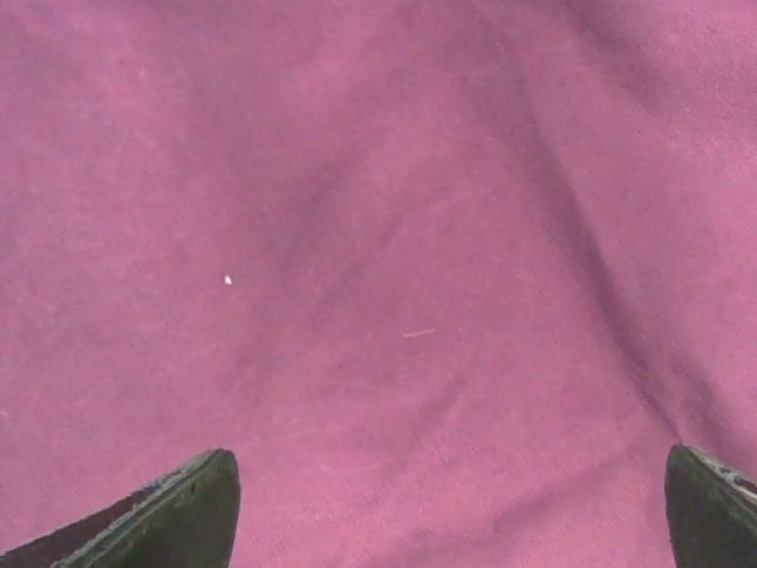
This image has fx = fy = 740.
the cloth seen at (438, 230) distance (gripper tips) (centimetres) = 11.1
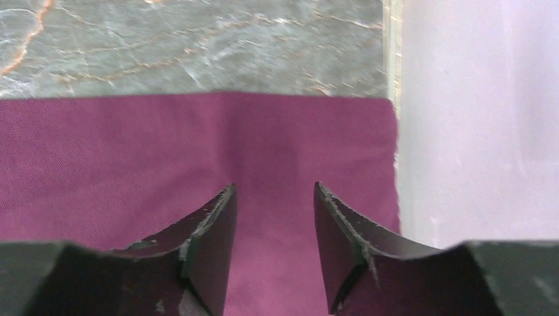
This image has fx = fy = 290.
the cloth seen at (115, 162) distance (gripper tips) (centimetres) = 8.5
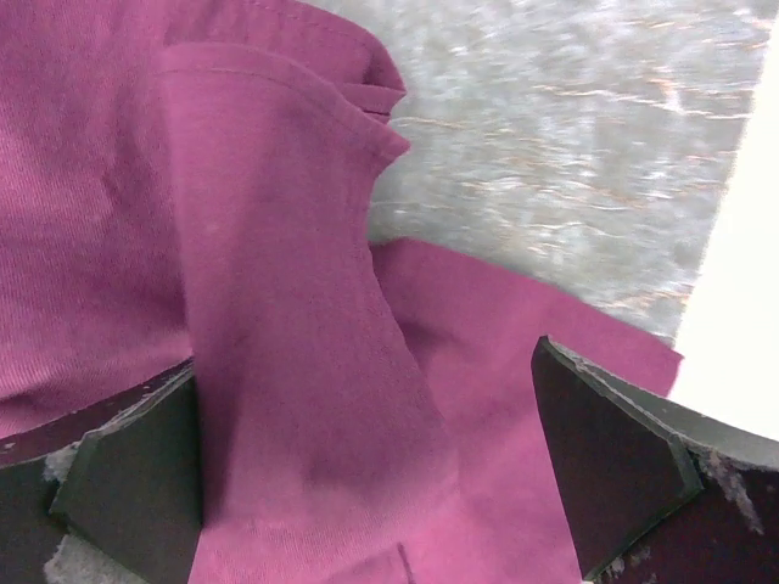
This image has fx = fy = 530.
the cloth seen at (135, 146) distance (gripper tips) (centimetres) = 11.3
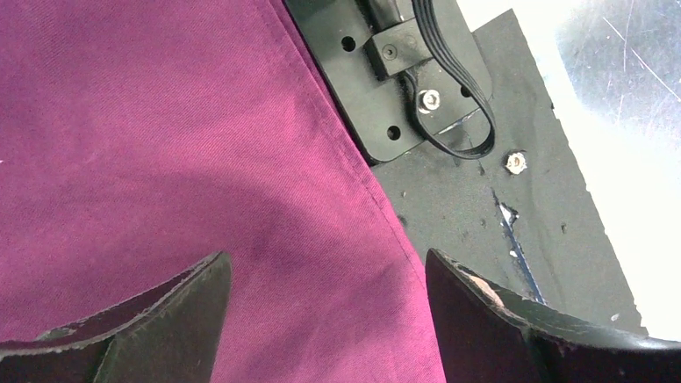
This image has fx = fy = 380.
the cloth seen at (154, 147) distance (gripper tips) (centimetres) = 7.7
